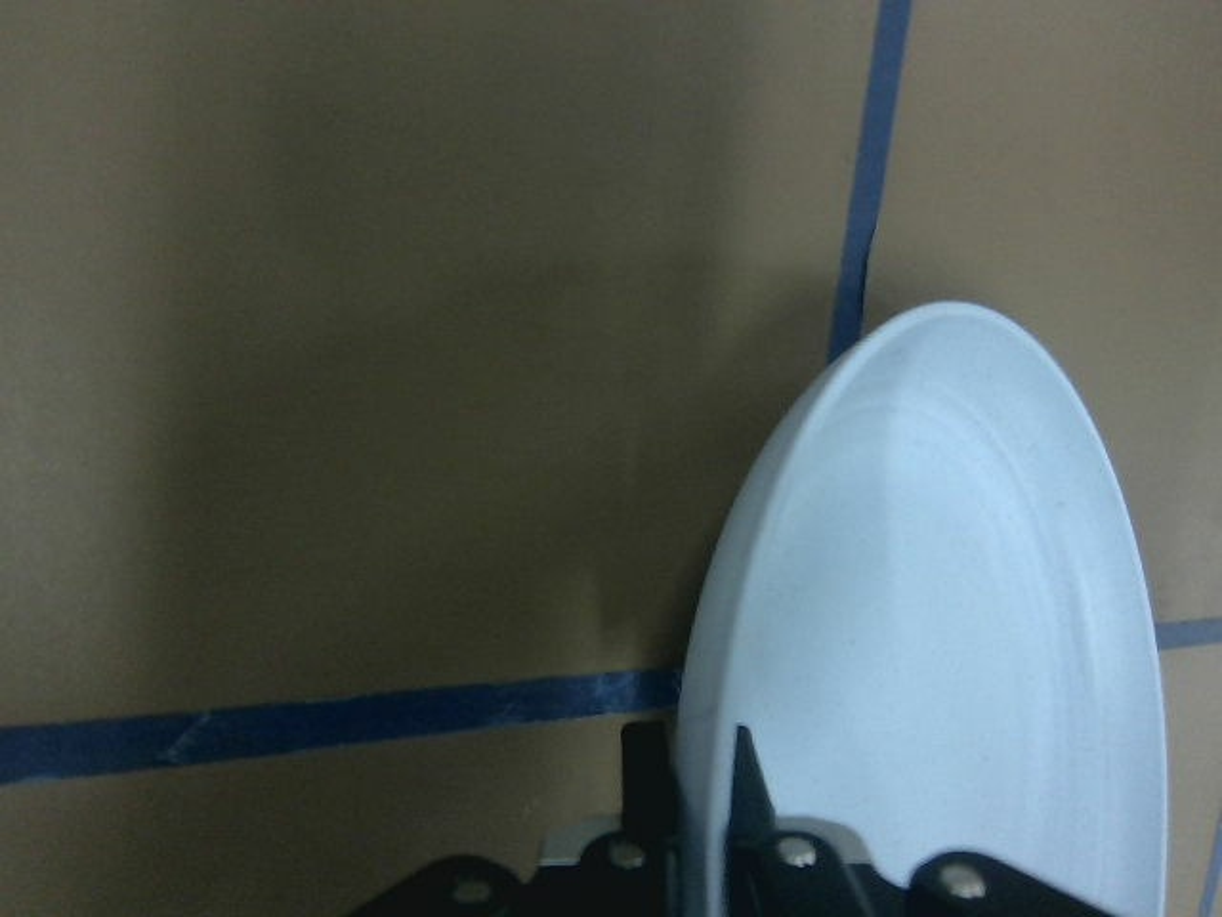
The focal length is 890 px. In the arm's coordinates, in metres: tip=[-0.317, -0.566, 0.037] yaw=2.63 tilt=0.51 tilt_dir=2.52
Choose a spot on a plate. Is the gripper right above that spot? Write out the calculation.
Plate: at (923, 631)
Where the gripper would land: (583, 698)
Offset right in the image ≈ 0.086 m
Offset up in the image ≈ 0.004 m
Image right, in the arm's axes = (cos(yaw), sin(yaw)) = (cos(2.63), sin(2.63)) = (-0.872, 0.490)
Image up, in the arm's axes = (-sin(yaw), cos(yaw)) = (-0.490, -0.872)
Move = offset right × image right + offset up × image up = 0.086 × (-0.872, 0.490) + 0.004 × (-0.490, -0.872) = (-0.077, 0.039) m
Goal = tip + move = (-0.317, -0.566) + (-0.077, 0.039) = (-0.394, -0.527) m
Distance to move = √((-0.077)² + 0.039²) = 0.086 m
Lined up (within 0.02 m)? 0.086 ≥ 0.02, so no
